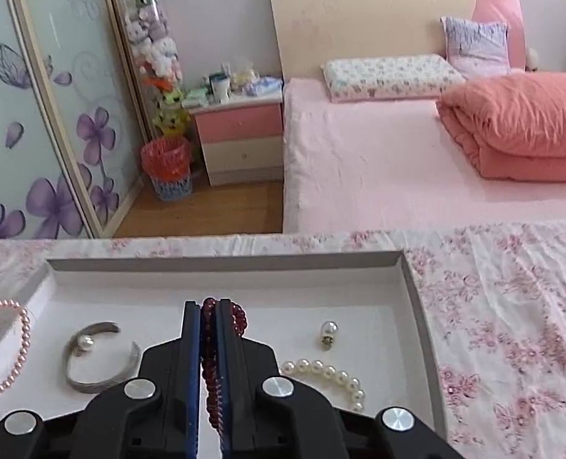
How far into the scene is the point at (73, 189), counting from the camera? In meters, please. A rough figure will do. 1.47 meters
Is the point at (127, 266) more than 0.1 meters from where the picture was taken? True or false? true
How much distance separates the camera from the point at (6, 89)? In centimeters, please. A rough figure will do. 104 centimeters
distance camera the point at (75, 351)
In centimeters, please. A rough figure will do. 26 centimeters
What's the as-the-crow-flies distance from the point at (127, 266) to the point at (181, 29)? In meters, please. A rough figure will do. 1.98 meters
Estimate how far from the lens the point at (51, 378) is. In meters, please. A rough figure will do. 0.24 meters
